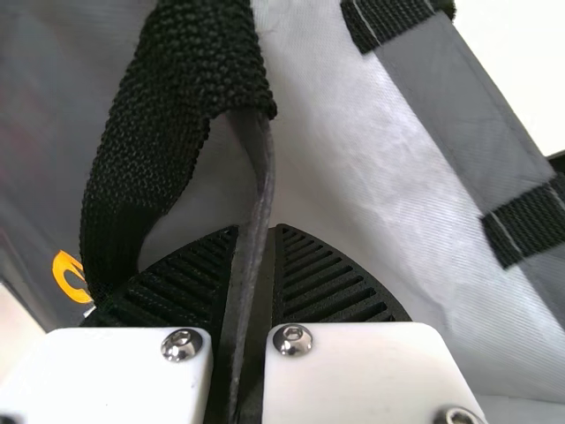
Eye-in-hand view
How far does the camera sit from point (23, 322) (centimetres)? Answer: About 34.8 cm
